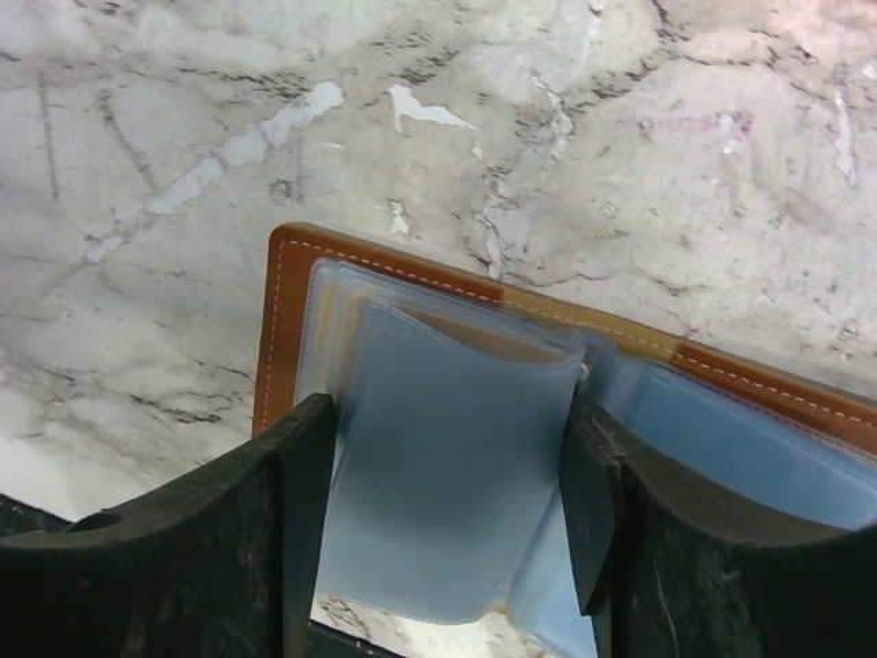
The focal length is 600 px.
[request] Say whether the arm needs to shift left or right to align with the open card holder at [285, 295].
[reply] left
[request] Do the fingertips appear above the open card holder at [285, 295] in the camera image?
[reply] no
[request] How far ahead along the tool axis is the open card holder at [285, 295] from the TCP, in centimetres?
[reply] 2.6 cm
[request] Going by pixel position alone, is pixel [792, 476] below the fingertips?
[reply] yes
